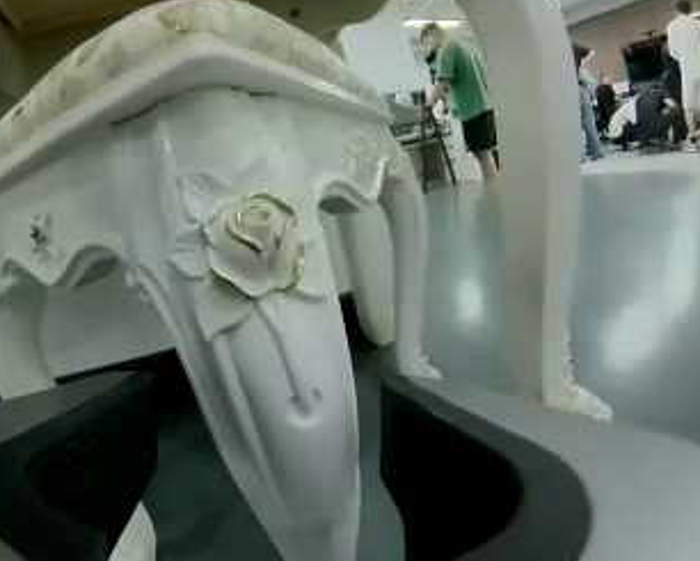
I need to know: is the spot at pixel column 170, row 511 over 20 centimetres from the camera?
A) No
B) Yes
B)
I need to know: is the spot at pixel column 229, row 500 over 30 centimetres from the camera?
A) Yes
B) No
A)
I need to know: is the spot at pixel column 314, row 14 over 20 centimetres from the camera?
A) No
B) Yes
B)
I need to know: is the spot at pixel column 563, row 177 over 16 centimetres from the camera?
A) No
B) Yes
B)
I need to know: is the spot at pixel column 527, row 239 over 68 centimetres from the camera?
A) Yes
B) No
B)
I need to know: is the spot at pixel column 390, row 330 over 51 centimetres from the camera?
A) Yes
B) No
A)
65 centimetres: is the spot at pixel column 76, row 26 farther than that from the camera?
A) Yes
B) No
B)
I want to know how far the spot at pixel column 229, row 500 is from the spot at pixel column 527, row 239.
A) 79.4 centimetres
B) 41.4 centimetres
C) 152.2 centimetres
B)
